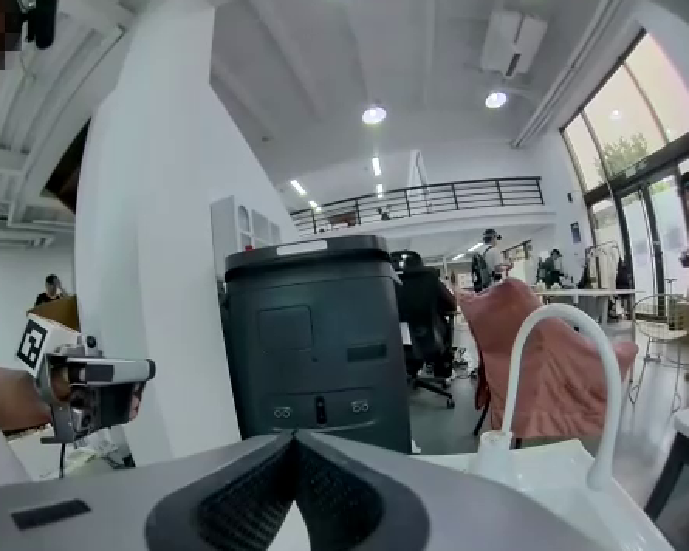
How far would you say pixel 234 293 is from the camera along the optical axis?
644 millimetres

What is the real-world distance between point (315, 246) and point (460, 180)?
651.8 centimetres

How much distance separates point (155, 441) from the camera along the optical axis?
331mm

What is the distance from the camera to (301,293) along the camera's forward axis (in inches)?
24.94

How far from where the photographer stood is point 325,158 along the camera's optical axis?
19.349 feet

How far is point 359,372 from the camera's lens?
0.627m

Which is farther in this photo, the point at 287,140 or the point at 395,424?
the point at 287,140

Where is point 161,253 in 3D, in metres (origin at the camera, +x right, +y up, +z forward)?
(-0.390, 0.063, 0.417)

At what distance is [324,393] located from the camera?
1.978 ft

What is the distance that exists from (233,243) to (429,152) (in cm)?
589.5

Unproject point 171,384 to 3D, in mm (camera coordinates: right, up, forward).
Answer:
(-361, -223, 369)

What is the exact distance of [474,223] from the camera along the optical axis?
5.585m

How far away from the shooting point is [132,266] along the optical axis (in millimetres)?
359

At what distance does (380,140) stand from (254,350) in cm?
622.4

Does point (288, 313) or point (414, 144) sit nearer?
point (288, 313)

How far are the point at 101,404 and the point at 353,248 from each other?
0.589 metres

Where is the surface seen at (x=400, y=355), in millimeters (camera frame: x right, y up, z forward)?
(174, -236, 684)

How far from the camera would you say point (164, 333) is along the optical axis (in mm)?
387

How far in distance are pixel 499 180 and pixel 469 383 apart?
18.260ft

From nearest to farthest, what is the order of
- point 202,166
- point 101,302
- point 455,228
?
point 101,302, point 202,166, point 455,228

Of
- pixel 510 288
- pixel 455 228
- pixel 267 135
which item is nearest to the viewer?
pixel 510 288

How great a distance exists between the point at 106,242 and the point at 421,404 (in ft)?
6.874
